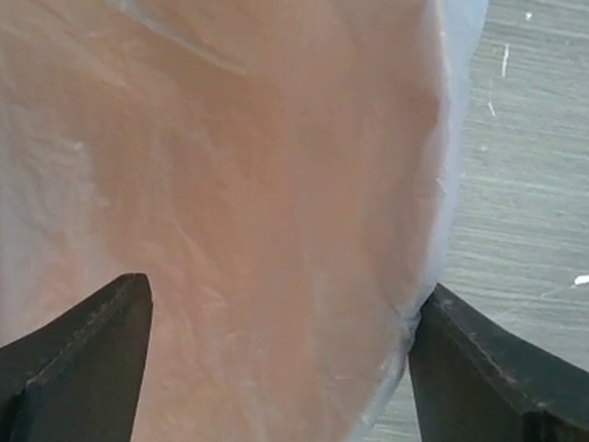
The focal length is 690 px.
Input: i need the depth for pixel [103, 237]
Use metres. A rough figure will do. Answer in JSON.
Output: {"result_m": 0.29}
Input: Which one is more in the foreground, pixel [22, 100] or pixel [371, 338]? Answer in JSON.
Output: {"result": "pixel [371, 338]"}
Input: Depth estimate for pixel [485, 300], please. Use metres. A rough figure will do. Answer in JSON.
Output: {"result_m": 0.42}
